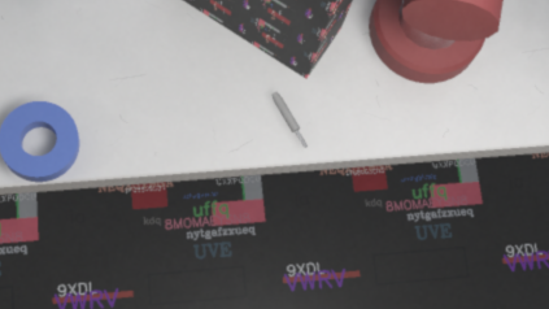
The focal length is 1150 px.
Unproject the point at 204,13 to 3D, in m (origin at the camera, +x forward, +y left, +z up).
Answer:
(1.079, 0.066, 0.132)

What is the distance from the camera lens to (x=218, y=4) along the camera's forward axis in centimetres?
103.9

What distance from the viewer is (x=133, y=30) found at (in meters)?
1.070

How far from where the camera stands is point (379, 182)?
75.76 inches

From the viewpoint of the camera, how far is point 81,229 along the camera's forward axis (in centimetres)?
185.5

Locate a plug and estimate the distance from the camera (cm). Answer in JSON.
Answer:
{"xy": [288, 117], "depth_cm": 105.3}

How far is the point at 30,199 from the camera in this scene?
186.0 cm

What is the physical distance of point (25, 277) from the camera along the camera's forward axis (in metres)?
1.826

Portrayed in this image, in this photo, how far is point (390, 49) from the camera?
3.458ft

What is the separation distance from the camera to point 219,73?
1067mm

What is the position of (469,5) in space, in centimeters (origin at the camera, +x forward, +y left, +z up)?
(92.3, -15.7, 11.9)
